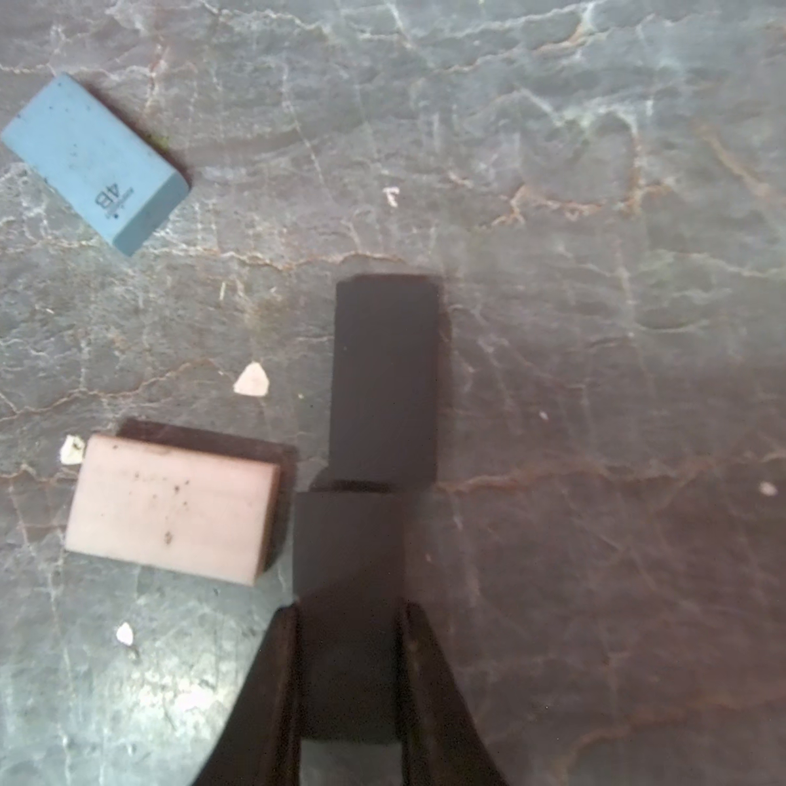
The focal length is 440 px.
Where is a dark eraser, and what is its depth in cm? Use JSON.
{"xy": [383, 411], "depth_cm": 10.1}
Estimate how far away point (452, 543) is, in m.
0.105
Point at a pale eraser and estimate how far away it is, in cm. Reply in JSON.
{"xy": [173, 509], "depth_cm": 9.9}
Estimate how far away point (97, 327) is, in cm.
11.7
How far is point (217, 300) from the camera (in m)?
0.117
